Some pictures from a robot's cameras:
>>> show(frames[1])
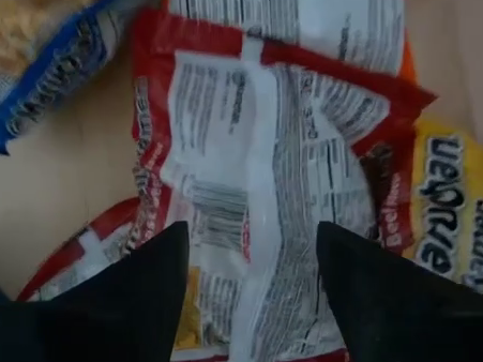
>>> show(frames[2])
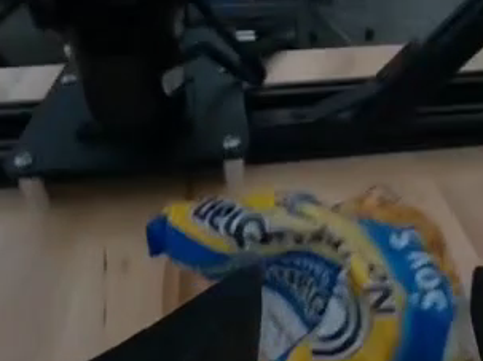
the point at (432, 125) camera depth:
32.1 cm
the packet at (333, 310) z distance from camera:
13.6 cm
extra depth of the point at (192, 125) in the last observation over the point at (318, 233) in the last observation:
15.6 cm
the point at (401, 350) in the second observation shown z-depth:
12.6 cm
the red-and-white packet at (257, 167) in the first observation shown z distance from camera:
12.9 cm
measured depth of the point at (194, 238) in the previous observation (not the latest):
13.0 cm
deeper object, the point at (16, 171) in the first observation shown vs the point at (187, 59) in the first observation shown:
the point at (16, 171) in the first observation shown
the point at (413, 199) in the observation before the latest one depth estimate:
13.3 cm
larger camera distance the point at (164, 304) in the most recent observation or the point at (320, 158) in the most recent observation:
the point at (320, 158) in the most recent observation
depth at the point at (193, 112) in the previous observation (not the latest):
13.4 cm
